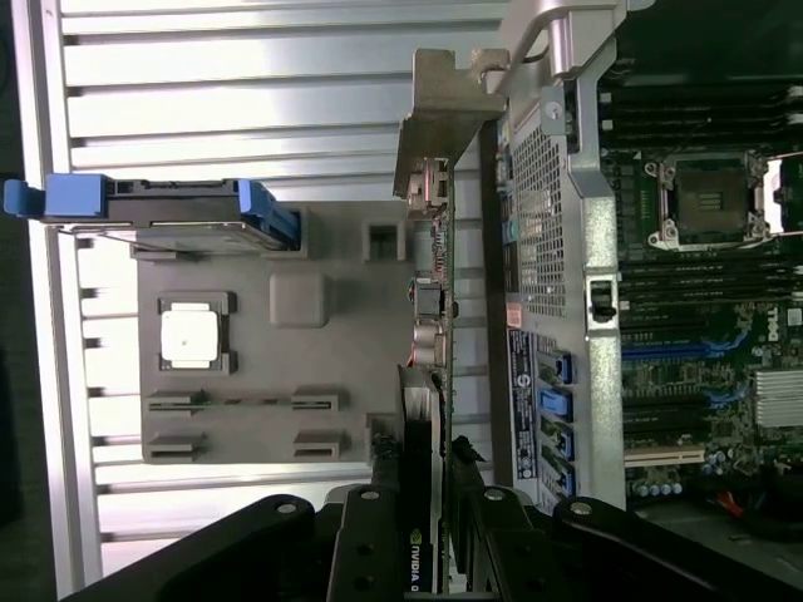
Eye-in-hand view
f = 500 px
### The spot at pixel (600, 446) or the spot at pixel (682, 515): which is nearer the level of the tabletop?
the spot at pixel (682, 515)

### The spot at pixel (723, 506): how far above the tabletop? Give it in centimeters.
4.7 centimeters

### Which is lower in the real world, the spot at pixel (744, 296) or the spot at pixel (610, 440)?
the spot at pixel (744, 296)

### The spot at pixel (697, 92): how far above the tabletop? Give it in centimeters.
1.8 centimeters

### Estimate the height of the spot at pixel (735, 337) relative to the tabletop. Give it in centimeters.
1.7 centimeters

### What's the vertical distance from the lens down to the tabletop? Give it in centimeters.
40.0 centimeters

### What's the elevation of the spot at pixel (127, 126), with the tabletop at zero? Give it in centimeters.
0.0 centimeters

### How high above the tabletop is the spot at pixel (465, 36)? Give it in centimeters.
0.0 centimeters

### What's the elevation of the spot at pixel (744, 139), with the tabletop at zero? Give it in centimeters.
1.6 centimeters

